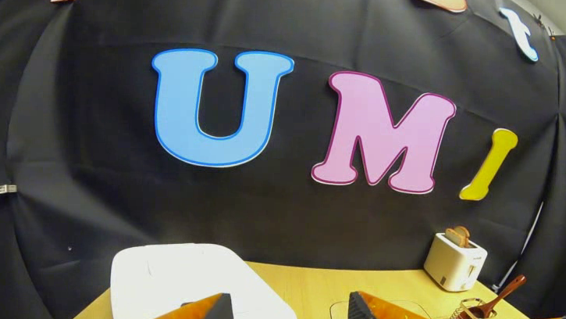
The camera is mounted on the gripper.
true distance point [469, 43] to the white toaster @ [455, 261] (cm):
74.5
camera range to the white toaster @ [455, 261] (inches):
22.0
